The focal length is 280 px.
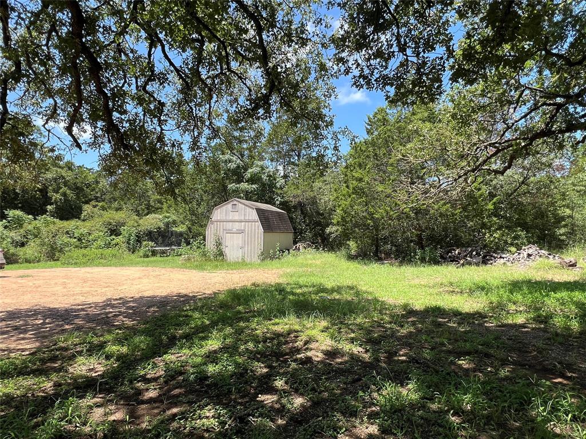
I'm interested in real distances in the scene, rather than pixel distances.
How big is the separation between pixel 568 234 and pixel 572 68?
17.1m

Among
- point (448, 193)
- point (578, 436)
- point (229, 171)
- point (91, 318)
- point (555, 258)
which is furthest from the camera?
point (229, 171)

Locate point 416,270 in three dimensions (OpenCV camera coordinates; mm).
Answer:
(5221, 2144, 11797)

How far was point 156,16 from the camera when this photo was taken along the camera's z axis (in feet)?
15.3

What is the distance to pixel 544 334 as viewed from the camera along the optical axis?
4.17 metres

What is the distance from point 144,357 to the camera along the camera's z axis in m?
3.63

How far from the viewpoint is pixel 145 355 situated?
3682mm

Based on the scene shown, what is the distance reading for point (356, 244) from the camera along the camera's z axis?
1767 centimetres

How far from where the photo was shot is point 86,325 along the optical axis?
203 inches

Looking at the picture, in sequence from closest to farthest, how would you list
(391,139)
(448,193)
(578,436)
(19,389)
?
(578,436)
(19,389)
(448,193)
(391,139)

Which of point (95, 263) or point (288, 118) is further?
point (95, 263)

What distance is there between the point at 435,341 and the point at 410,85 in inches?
162

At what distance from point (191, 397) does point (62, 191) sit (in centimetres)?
3626

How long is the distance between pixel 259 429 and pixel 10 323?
6166 millimetres

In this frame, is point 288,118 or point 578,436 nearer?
point 578,436

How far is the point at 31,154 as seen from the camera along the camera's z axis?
541 cm

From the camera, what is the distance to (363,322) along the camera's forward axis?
4801 millimetres

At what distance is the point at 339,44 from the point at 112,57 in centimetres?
439

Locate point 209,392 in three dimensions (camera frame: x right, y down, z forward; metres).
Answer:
(-0.82, 1.70, 2.74)

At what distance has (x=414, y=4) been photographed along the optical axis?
4402mm

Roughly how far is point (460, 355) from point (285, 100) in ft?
17.0

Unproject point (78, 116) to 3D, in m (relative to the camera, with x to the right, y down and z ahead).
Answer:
(-4.39, -2.10, 5.70)
